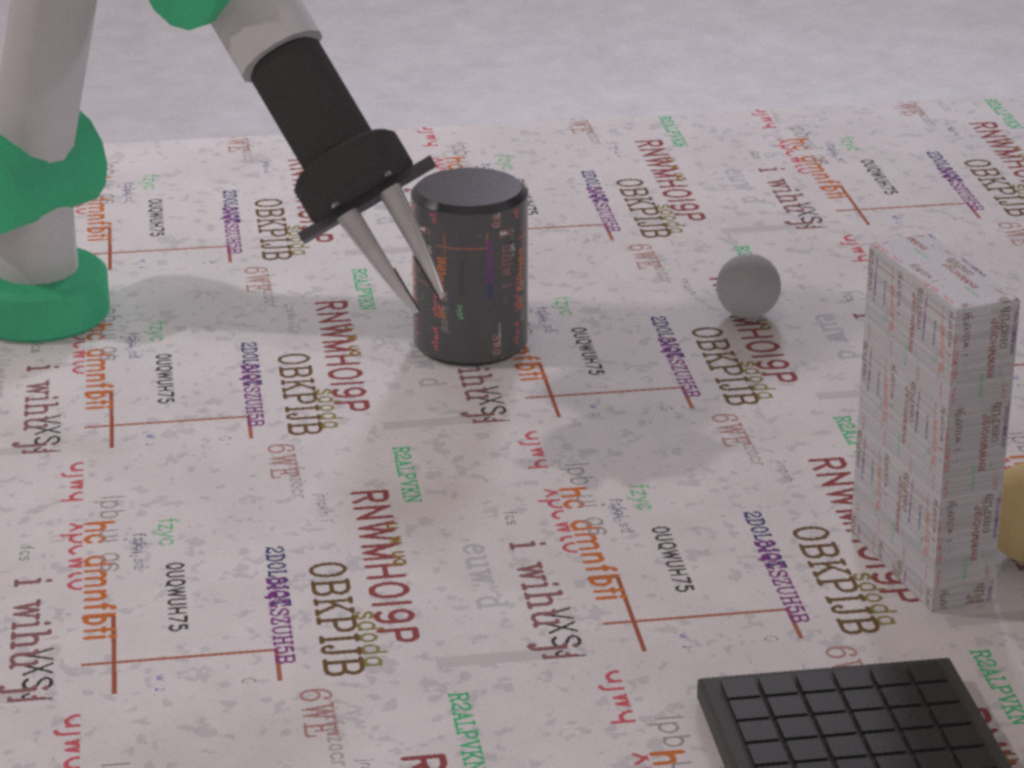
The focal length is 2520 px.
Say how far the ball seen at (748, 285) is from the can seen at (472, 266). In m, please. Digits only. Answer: 0.19
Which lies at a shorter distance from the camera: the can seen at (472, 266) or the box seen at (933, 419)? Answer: box
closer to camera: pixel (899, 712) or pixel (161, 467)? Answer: pixel (899, 712)
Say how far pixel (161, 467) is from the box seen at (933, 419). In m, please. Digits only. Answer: 0.46
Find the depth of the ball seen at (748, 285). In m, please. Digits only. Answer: 1.64
